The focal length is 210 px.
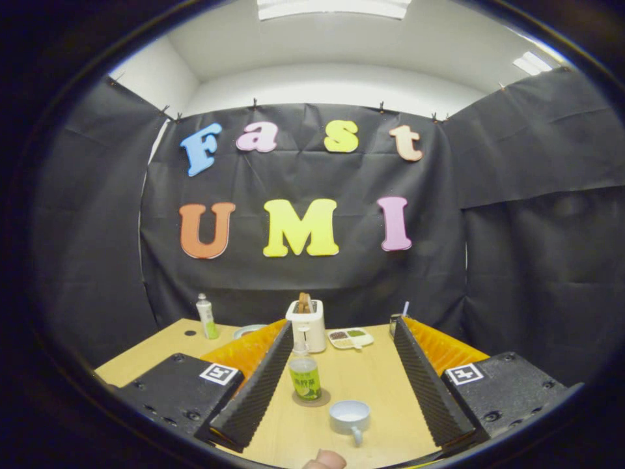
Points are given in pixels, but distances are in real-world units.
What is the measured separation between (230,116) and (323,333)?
140.2 cm

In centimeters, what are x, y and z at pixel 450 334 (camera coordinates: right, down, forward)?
(78.3, 68.0, 89.4)

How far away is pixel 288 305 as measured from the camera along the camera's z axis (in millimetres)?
896

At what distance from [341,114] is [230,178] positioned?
0.769 m

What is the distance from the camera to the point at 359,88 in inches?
42.88

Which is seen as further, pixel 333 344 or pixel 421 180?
pixel 421 180

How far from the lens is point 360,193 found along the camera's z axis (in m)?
0.996

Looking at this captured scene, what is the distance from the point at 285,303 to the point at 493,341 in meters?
1.093

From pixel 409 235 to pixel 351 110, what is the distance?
94.0cm

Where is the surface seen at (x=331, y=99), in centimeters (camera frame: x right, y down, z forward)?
(8.0, -100.5, 108.2)

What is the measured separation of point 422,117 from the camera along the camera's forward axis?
1.055 meters

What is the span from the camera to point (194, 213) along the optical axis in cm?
93.8

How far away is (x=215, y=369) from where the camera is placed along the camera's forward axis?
67 mm

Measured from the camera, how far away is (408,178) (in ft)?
3.291

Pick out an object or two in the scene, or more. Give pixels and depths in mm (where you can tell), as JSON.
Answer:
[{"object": "pale cup", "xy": [349, 415]}, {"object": "wooden table", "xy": [374, 383], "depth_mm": 391}, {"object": "divided snack dish", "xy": [349, 338], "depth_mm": 687}, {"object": "dark round coaster", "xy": [319, 401]}, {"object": "white toaster", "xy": [307, 323], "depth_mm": 625}]

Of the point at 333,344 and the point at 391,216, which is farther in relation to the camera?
the point at 391,216

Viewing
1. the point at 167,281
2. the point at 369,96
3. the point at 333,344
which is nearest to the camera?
the point at 333,344

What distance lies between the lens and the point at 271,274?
0.915 metres
